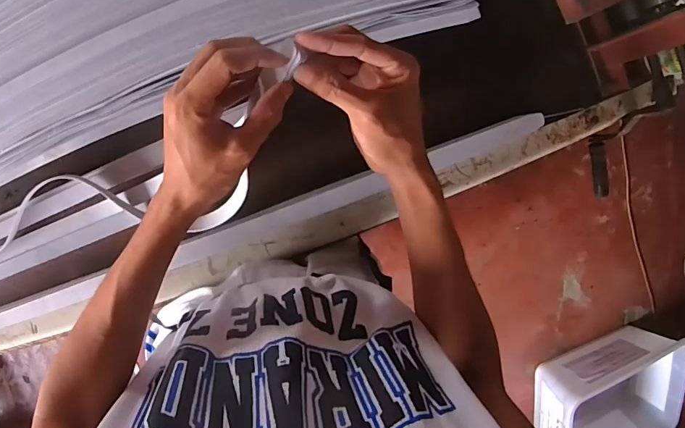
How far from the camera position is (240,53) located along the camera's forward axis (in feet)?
0.89

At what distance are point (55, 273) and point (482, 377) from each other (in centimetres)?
54.8

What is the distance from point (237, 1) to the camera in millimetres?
494

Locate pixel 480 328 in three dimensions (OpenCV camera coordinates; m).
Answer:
(0.134, 0.106, 0.398)

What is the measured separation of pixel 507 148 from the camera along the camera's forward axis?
1.904 feet

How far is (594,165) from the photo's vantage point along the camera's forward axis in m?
0.75

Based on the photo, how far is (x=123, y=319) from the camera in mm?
316

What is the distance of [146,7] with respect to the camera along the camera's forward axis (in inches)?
18.68

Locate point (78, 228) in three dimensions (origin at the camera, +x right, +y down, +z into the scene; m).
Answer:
(-0.346, 0.021, 0.515)

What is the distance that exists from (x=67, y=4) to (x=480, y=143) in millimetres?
581

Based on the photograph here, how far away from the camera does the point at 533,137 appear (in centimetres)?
58.0

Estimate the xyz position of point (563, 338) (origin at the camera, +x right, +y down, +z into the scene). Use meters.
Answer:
(0.862, 0.457, 1.500)

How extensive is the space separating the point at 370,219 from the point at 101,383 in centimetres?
39.2

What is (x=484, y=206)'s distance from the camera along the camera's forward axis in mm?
1415

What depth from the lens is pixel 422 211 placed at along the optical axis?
36.5cm
